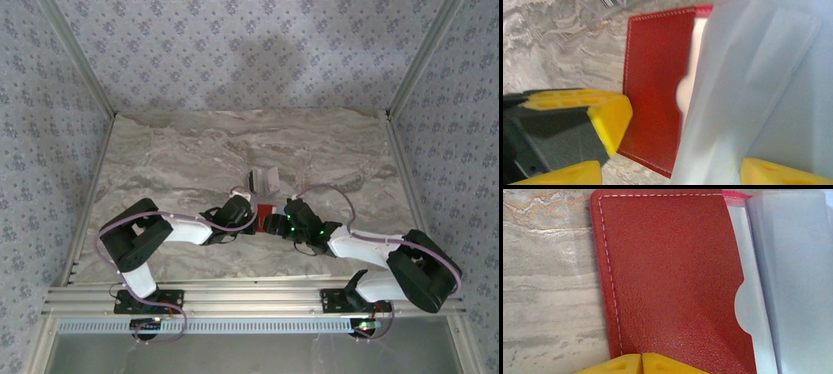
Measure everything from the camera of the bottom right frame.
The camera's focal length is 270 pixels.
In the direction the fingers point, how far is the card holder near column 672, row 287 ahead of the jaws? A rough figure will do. 2 cm.
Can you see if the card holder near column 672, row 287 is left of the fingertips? no
